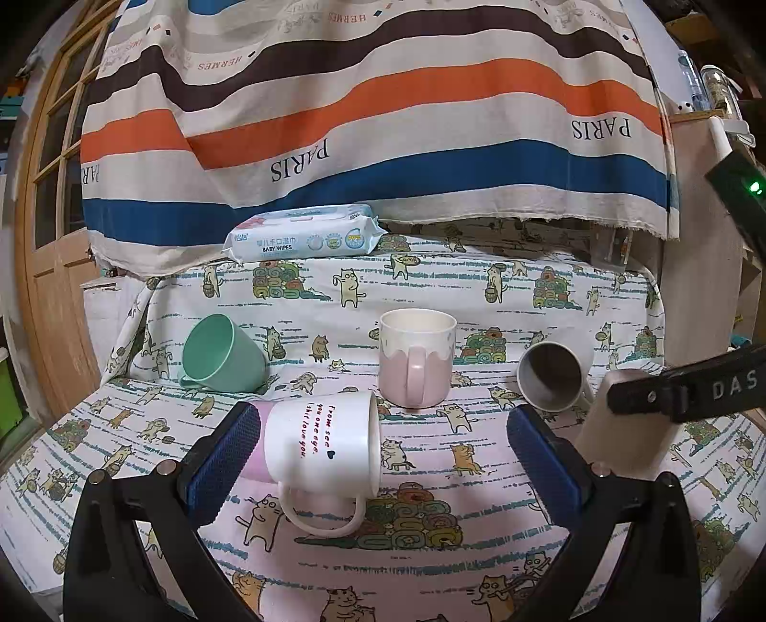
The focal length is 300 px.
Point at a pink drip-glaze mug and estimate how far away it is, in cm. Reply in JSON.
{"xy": [416, 338], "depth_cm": 27.7}
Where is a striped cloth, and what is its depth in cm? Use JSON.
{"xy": [227, 111], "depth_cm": 30.3}
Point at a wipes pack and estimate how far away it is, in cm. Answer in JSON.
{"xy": [328, 229], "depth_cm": 35.1}
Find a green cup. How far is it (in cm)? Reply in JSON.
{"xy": [221, 372], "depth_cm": 29.3}
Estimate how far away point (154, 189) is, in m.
0.290
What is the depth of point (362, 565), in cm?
13.4
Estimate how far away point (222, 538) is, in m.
0.137
